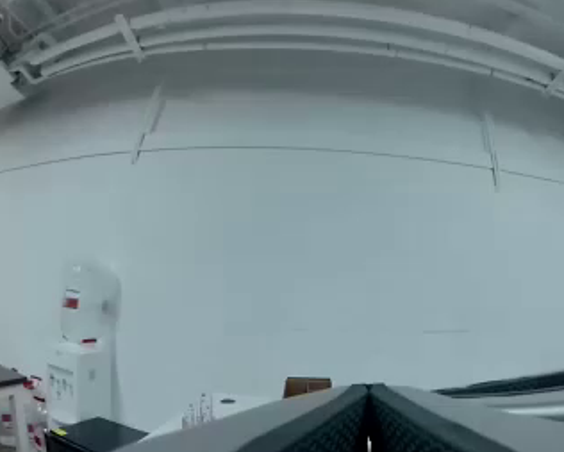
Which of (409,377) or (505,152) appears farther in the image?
(505,152)

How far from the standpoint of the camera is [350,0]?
1380 mm

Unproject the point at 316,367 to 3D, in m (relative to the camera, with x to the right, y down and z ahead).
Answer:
(0.153, 0.736, 1.298)

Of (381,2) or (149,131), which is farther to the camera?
(149,131)

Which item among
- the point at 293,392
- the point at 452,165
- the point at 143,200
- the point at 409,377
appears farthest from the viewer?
the point at 143,200

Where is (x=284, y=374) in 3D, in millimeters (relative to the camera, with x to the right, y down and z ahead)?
(-17, 773, 1318)

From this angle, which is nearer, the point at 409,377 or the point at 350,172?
the point at 409,377

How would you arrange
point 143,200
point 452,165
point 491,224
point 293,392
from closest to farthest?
1. point 293,392
2. point 491,224
3. point 452,165
4. point 143,200

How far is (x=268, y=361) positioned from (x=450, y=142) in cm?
178.8

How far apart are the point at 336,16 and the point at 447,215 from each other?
1.372 metres

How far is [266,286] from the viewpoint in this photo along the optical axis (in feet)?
4.844

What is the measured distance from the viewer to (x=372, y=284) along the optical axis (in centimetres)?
137.1

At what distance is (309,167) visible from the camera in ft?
5.420

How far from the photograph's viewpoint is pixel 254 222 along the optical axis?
63.12 inches

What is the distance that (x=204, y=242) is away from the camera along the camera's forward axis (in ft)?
5.328

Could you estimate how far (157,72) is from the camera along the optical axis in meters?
2.204

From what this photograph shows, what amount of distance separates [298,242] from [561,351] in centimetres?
183.0

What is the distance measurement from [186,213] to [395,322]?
1.381 metres

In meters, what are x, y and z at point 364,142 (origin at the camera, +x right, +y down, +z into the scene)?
(0.509, -0.550, 1.647)

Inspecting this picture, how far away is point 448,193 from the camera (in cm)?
144.2

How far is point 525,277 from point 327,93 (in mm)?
1831

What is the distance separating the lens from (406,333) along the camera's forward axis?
1.255 m

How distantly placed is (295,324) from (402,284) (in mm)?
623
